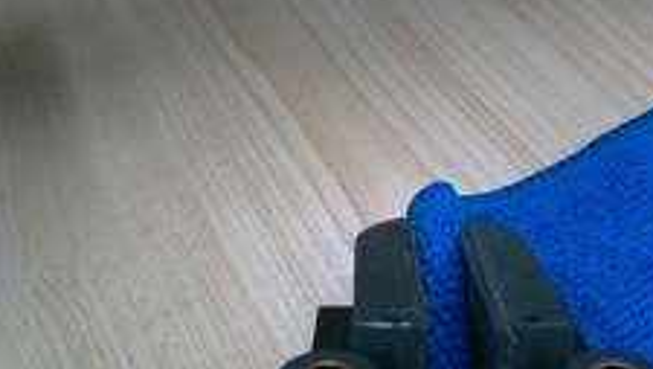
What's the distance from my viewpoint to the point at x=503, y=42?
The depth is 16.4 centimetres.
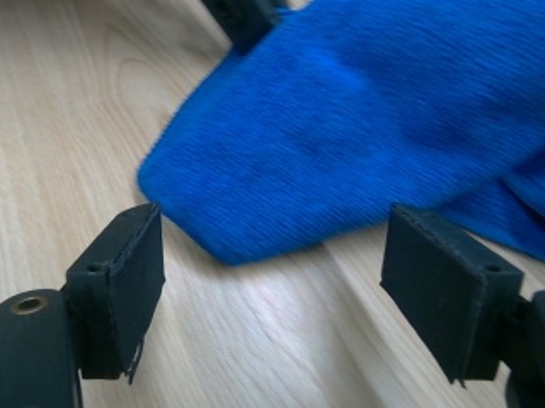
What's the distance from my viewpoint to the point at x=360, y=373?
The depth is 11.0 centimetres.
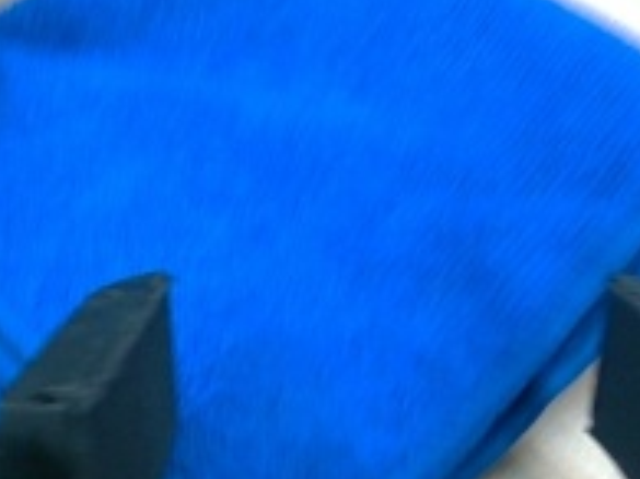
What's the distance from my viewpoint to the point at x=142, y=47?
The depth is 16.9 centimetres.
